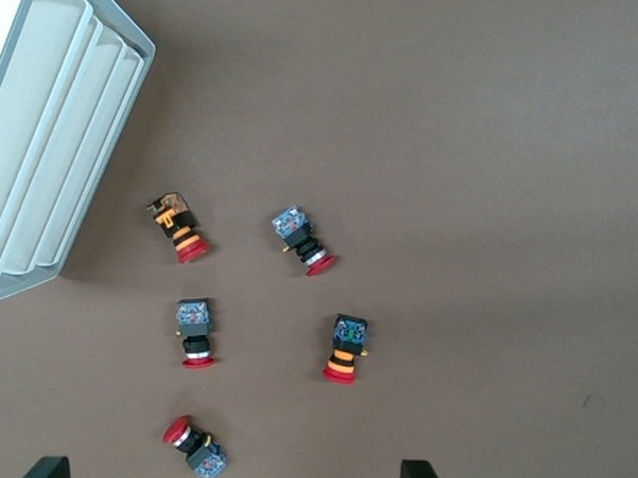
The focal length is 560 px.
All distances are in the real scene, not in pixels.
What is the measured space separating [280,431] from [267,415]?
0.026 meters

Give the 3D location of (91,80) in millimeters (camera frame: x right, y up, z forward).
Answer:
(-210, 147, 511)

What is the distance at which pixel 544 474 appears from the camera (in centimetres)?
69.7

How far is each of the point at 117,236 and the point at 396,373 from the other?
1.211 ft

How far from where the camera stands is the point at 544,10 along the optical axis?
64.7 cm

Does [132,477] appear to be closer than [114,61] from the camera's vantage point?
No

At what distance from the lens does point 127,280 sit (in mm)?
645

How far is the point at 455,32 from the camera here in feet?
2.110

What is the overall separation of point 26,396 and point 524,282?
61.8 centimetres

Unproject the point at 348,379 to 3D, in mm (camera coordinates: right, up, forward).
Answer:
(34, -162, 643)

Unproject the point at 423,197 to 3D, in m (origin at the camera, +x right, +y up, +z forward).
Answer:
(0.118, 0.047, 0.657)

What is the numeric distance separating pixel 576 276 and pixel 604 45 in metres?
0.256

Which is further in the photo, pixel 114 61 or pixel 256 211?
pixel 256 211

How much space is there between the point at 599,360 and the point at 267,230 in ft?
1.397

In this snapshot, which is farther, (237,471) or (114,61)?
(237,471)

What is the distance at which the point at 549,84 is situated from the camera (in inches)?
25.78

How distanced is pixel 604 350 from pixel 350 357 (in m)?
0.307

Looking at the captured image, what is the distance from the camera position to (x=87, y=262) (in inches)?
25.19

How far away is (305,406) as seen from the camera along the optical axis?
0.671 m

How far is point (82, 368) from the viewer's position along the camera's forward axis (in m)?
0.651

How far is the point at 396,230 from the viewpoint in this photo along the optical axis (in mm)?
659
